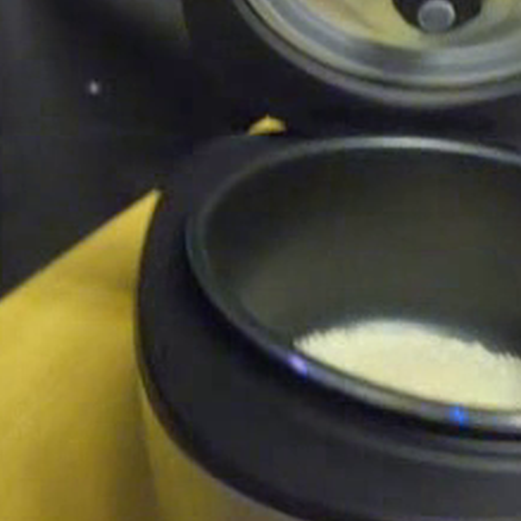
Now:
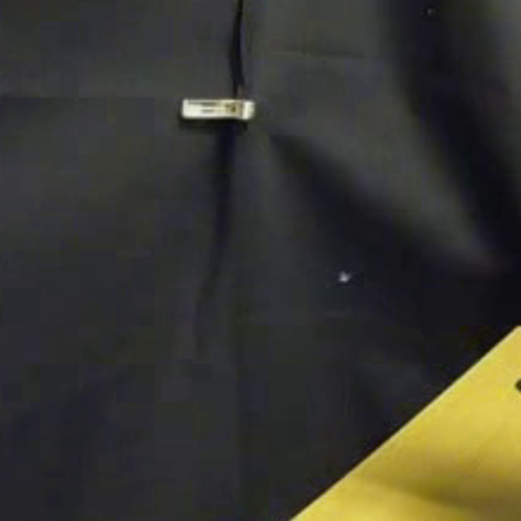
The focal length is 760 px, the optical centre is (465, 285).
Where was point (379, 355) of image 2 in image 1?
[138, 167]
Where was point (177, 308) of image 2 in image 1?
out of view
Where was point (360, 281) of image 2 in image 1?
[100, 99]
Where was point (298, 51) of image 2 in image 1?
out of view
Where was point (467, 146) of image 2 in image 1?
out of view
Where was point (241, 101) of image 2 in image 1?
out of view
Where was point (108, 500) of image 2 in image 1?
out of view
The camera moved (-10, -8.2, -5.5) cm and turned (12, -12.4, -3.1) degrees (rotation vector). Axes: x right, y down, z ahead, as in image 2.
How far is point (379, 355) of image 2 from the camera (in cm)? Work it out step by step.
Match in image 1: (138, 167)
Lens distortion: too large to triangulate
Depth by eye ≈ 100.9 cm
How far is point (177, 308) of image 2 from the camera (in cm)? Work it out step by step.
Match in image 1: out of view, so can't triangulate
Depth by eye ≈ 90.0 cm
